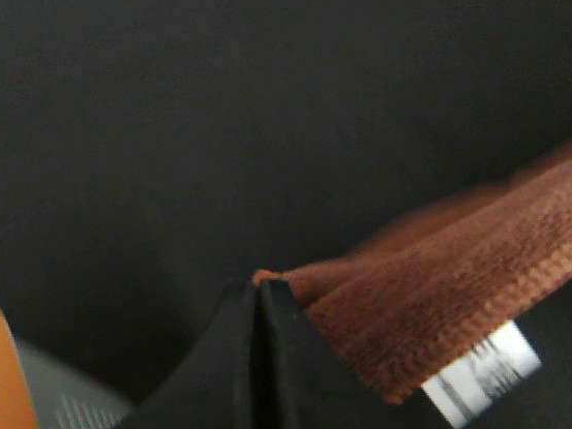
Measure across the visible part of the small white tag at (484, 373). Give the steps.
Real span ≈ 6.8 cm
Edges: (438, 409), (527, 342)
Span in pixels = √((527 − 438)² + (409 − 342)²) = 111 px
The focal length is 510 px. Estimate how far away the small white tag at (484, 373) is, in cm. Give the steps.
Depth = focal length × real span ÷ span in pixels = 510 × 6.8 ÷ 111 = 31.2 cm
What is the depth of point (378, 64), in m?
0.472
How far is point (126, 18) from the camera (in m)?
0.606
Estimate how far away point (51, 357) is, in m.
0.381
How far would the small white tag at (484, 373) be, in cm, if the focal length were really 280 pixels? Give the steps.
Depth = focal length × real span ÷ span in pixels = 280 × 6.8 ÷ 111 = 17.2 cm
